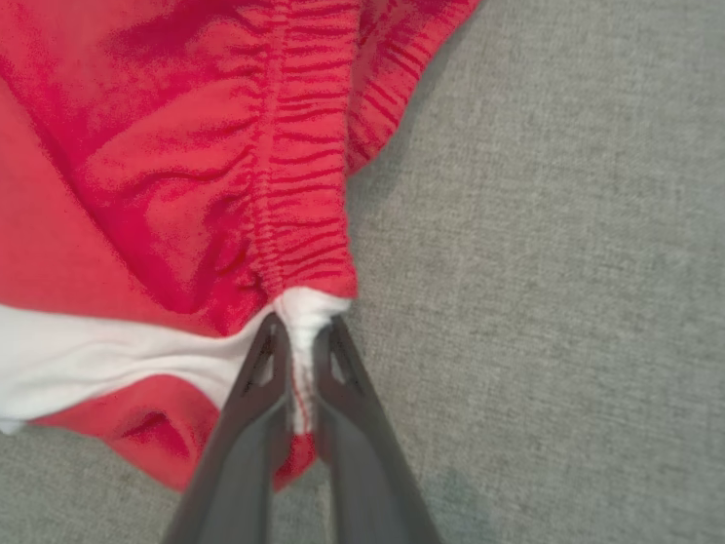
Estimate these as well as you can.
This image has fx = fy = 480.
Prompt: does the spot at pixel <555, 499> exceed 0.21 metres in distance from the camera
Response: no

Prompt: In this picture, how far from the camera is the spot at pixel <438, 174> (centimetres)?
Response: roughly 14.0 centimetres

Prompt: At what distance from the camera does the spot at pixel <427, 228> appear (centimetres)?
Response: roughly 13.5 centimetres

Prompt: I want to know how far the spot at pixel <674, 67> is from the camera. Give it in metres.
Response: roughly 0.150 metres

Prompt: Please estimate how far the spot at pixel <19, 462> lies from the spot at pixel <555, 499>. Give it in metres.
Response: roughly 0.140 metres

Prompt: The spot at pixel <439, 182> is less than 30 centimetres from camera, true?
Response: yes

